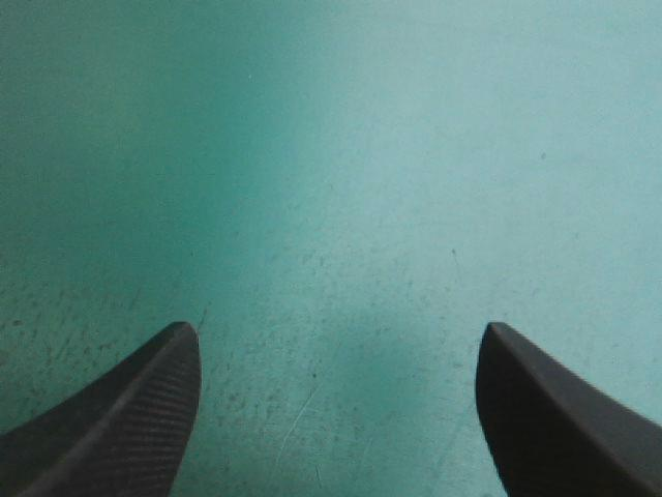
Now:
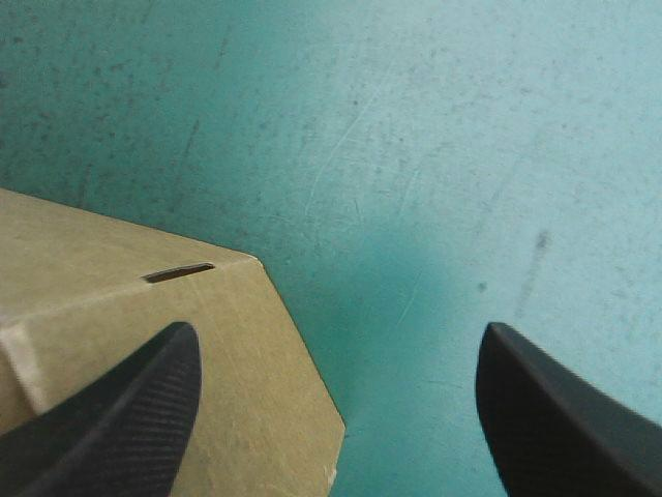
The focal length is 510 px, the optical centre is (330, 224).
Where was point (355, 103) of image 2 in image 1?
[310, 376]
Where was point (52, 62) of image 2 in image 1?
[44, 346]
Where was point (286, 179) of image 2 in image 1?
[250, 449]
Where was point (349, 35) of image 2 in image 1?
[303, 318]
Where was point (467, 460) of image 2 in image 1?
out of view
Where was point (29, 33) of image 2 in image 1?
[25, 320]
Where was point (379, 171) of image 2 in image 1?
[333, 439]
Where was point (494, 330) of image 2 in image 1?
on the gripper
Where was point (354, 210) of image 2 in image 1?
[312, 478]
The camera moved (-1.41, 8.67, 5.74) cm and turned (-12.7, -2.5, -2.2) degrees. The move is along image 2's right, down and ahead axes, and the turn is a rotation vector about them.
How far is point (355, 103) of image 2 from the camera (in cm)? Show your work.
In image 1: (310, 376)
Lens distortion: small
Without the rotation = (310, 376) rotated by (12.7, 2.5, 2.2) degrees = (329, 258)
Parallax in y = 258 - 103 = 155 px
Pixels from centre = 258 - 224 = 34 px
Depth = (focal length * move down - pixels from centre * move ahead) / parallax = (510 * 8.67 - 34 * 5.74) / 155 = (4421.7 - 195.16) / 155 = 4226.54 / 155 = 27.3 cm
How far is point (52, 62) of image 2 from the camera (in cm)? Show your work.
In image 1: (44, 346)
Lens distortion: small
Without the rotation = (44, 346) rotated by (12.7, 2.5, 2.2) degrees = (77, 219)
Parallax in y = 219 - 62 = 157 px
Pixels from centre = 219 - 224 = -5 px
Depth = (focal length * move down - pixels from centre * move ahead) / parallax = (510 * 8.67 - (-5) * 5.74) / 157 = (4421.7 - (-28.7)) / 157 = 4450.4 / 157 = 28.3 cm
